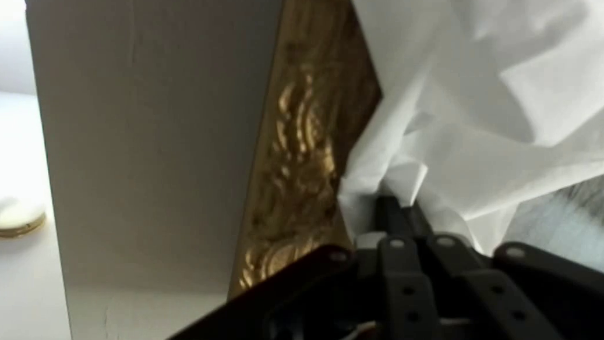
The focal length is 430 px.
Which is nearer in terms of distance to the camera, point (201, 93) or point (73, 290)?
point (201, 93)

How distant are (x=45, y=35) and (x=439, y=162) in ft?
0.511

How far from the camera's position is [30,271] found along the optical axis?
1240mm

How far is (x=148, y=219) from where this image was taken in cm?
21.8

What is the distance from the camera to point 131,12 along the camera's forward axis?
0.528 ft

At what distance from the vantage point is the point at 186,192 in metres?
0.210

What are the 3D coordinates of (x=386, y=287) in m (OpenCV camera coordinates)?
(0.020, 0.027, 0.098)

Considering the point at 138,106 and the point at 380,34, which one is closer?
the point at 380,34

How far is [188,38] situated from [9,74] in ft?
6.830

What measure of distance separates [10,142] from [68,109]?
175.8 centimetres

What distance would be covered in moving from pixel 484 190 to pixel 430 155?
26mm

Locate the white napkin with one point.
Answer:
(500, 89)

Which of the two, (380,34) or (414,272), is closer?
(414,272)

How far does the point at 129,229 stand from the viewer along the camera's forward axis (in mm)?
221

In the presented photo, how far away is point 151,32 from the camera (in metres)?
0.165

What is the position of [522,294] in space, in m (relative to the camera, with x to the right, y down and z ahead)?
(0.049, 0.028, 0.093)

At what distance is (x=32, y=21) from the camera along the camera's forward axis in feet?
0.523

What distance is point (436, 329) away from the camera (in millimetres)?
83
